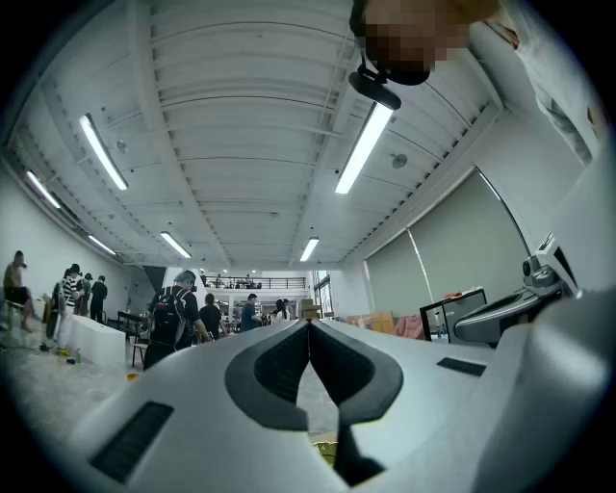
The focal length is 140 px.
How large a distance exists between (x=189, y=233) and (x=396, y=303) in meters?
5.03

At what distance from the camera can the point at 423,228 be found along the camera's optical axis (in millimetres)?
2401

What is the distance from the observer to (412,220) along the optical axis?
2.44 m

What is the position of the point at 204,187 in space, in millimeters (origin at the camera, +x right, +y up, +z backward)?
(-1520, 912, -1816)

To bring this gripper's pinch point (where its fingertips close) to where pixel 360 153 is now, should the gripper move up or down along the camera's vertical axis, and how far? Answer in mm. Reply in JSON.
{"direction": "up", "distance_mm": 1005}

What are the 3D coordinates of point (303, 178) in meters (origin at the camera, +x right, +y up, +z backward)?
(-0.043, 0.987, -1.938)

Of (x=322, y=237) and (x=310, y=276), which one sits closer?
(x=322, y=237)

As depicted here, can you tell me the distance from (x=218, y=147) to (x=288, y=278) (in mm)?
4633

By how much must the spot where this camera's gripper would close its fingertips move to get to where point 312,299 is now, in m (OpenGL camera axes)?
(0.206, -1.919, -5.267)

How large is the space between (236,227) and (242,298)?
3078 mm

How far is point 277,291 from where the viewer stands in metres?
5.08

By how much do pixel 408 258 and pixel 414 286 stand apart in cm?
60.1

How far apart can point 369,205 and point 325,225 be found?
97.1 centimetres

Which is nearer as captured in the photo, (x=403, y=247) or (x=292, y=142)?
(x=292, y=142)

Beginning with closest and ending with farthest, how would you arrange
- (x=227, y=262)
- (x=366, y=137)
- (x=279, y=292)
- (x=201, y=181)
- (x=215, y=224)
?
(x=366, y=137) → (x=201, y=181) → (x=215, y=224) → (x=227, y=262) → (x=279, y=292)

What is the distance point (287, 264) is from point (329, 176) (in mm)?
3225

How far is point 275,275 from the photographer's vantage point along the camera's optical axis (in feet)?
17.44

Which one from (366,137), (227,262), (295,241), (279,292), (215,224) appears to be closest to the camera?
(366,137)

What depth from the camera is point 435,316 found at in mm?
1065

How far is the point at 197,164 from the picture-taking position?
4.831 feet

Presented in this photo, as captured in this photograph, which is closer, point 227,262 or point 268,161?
point 268,161

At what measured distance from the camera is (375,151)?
157.3 cm

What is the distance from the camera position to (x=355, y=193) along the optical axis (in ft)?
7.37

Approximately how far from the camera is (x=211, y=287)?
4.61 m

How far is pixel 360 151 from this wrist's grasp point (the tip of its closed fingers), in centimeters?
160.4

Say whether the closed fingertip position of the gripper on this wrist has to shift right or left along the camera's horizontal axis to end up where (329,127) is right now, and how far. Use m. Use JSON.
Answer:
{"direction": "right", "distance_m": 0.235}

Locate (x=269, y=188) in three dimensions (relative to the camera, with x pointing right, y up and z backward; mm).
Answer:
(-544, 893, -2033)
